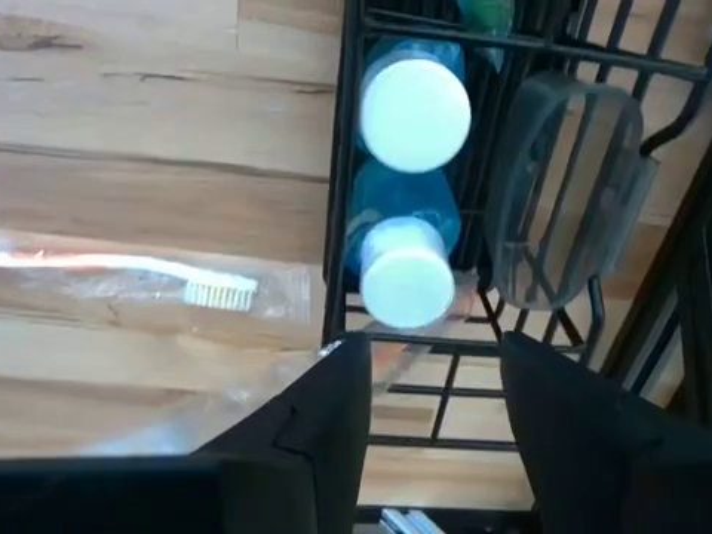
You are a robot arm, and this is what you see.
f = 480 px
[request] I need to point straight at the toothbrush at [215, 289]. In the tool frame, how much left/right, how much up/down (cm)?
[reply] Left: 9.7 cm and down: 3.4 cm.
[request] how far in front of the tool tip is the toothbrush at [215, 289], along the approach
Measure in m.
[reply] 0.112 m.
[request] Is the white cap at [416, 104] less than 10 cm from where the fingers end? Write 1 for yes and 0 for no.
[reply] 1
